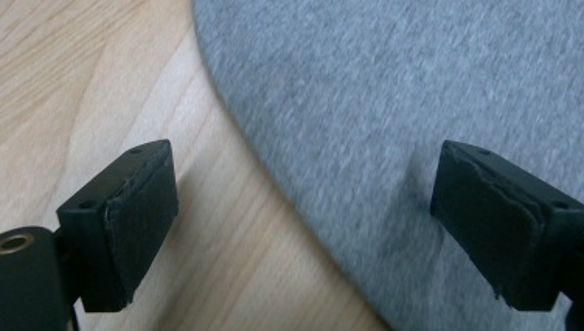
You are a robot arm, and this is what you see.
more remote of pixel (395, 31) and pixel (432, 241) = pixel (395, 31)
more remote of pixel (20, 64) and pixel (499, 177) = pixel (20, 64)
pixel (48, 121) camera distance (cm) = 10
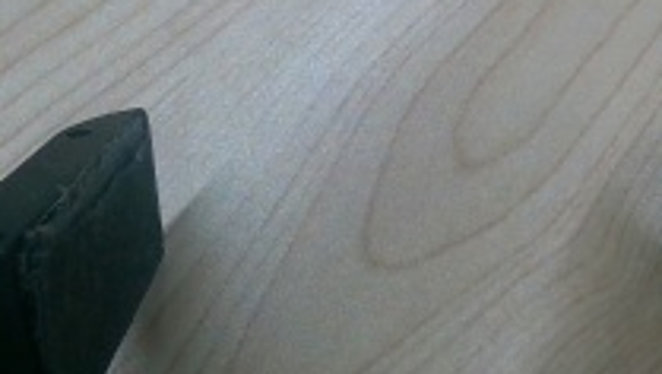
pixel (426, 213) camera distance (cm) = 11
